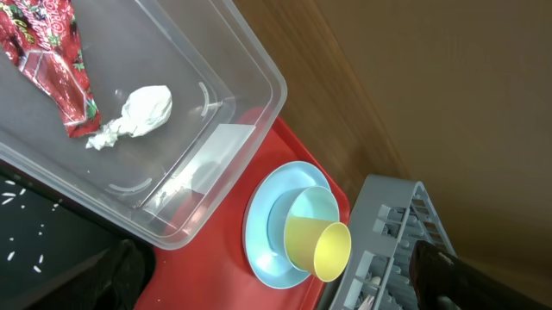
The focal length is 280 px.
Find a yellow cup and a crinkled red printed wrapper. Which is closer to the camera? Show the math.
Yellow cup: at (316, 238), depth ≈ 33.6 cm
Crinkled red printed wrapper: at (39, 33), depth ≈ 21.3 cm
Compare the depths: 21.3 < 33.6
Closer: crinkled red printed wrapper
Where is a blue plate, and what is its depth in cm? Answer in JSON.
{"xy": [297, 175], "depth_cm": 42.5}
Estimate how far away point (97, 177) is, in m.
0.253
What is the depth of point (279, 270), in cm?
40.6
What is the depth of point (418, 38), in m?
0.432
